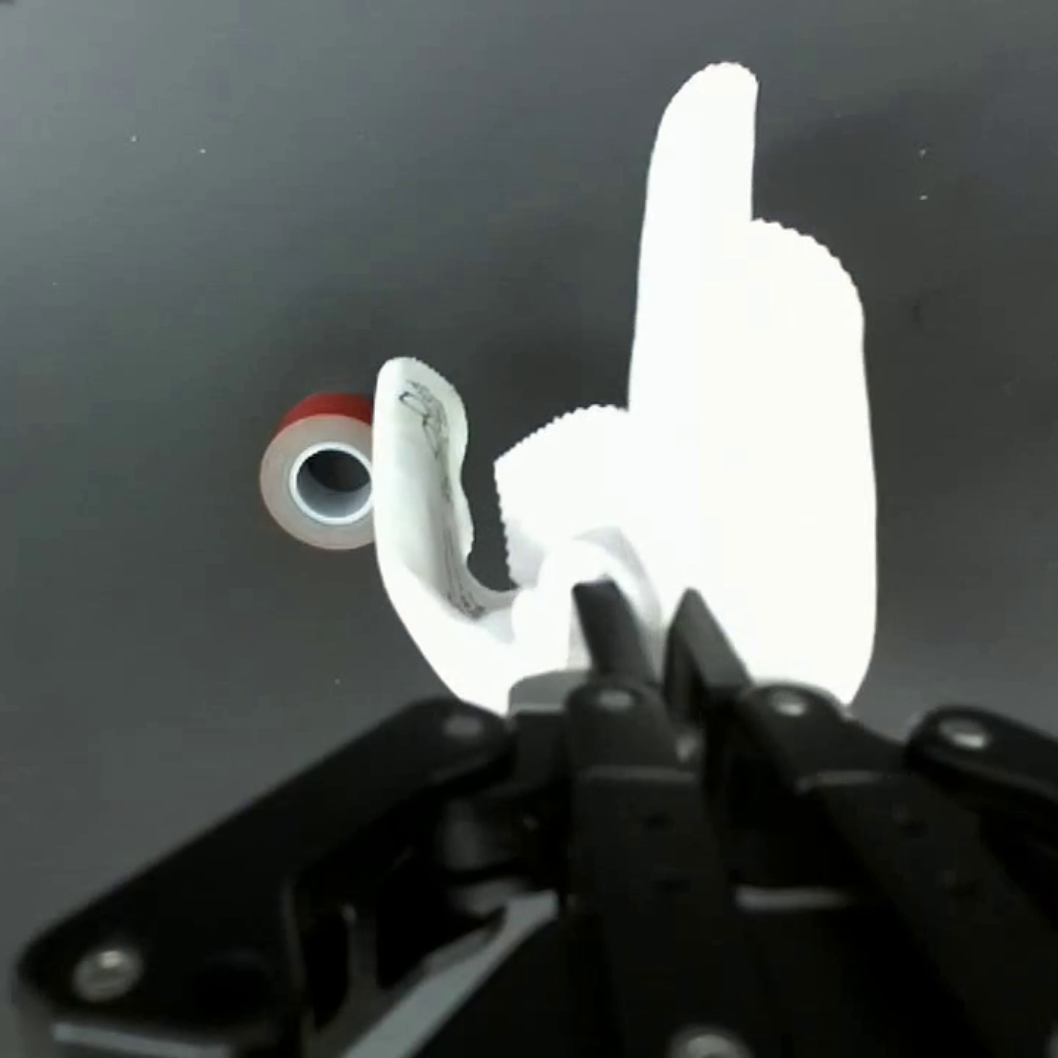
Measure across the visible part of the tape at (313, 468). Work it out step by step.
Real size ≈ 5.5 cm
Edge pixels: (316, 394), (316, 547)
Apparent size = 547 − 394 = 153 px
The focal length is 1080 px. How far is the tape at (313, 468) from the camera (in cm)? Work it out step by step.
Depth = focal length × real size ÷ apparent size = 1080 × 5.5 ÷ 153 = 38.8 cm
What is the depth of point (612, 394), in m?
0.386
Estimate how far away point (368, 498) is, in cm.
38.4
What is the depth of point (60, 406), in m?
0.398
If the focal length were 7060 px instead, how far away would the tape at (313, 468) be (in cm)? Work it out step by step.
Depth = focal length × real size ÷ apparent size = 7060 × 5.5 ÷ 153 = 253.8 cm
